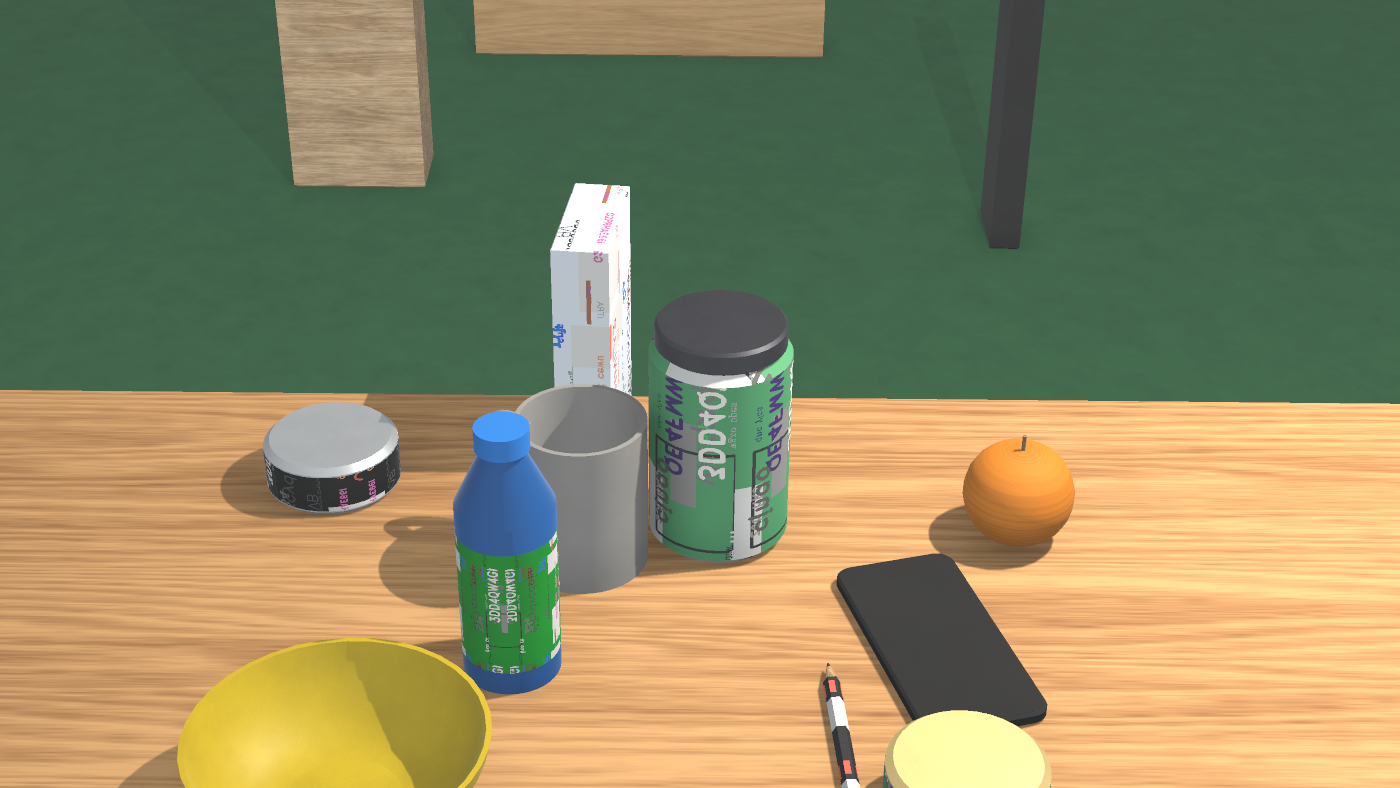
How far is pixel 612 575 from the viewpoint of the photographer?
47.62 inches

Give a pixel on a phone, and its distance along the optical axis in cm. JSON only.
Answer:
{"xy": [938, 640], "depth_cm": 116.4}

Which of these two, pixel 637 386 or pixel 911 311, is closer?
pixel 637 386

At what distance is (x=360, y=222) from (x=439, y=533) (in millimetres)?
2487

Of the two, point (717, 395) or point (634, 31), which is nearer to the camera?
point (717, 395)

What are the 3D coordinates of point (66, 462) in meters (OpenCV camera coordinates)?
(-0.412, 0.045, 1.324)

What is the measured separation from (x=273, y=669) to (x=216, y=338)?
2.315 m

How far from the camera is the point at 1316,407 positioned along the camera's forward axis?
1.398 m

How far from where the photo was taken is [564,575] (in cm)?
120.5

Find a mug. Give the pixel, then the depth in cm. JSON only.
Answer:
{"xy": [593, 481], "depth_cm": 117.0}

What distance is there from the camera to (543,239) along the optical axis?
3.626m

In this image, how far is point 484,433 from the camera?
3.499 feet

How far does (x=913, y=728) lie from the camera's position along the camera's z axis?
105.9cm

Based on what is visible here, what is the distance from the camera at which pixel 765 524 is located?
4.032 ft

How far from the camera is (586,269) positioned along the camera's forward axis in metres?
1.242

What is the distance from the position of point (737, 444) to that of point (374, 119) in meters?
2.663

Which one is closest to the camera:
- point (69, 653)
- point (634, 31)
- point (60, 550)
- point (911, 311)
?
point (69, 653)

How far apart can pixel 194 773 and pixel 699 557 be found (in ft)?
1.119

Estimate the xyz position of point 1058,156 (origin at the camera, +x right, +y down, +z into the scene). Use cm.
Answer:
(69.5, -46.0, 394.5)
